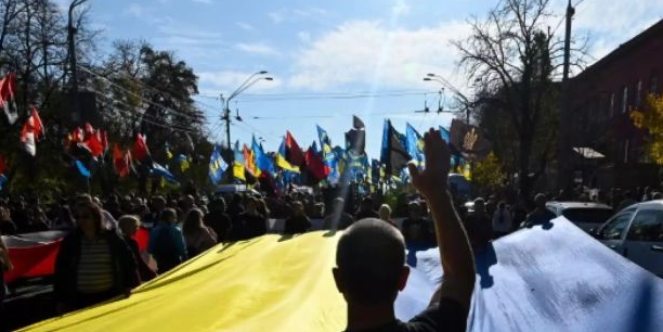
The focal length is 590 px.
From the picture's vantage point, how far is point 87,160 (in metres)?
17.5

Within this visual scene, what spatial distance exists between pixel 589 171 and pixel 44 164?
34508 millimetres

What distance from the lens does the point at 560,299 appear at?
443cm

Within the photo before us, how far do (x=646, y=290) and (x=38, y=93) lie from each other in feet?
109

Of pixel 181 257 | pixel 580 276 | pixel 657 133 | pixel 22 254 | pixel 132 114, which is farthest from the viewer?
pixel 132 114

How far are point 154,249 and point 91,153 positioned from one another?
41.9 feet

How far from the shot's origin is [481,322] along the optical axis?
4.41 m

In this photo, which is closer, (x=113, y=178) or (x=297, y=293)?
(x=297, y=293)

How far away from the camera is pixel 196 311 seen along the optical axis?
386 cm

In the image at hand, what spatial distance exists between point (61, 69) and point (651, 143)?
27.5m

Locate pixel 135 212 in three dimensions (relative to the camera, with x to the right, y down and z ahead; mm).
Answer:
(-4716, 1111, 14468)

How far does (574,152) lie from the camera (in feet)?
119

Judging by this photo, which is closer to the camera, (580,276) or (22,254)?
(580,276)

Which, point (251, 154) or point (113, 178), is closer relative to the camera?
point (251, 154)

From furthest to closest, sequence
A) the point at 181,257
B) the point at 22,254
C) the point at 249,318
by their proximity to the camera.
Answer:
the point at 22,254 > the point at 181,257 > the point at 249,318

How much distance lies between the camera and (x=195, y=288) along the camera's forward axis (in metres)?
4.64

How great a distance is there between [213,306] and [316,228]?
10.5 meters

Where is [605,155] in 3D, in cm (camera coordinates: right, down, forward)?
(1896, -71, 4003)

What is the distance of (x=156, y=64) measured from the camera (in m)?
49.8

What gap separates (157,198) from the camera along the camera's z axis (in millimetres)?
10307

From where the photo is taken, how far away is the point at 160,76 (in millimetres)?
49869

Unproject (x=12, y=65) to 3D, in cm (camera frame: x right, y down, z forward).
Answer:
(-1554, -489, 2938)

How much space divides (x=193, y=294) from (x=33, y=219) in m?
11.5
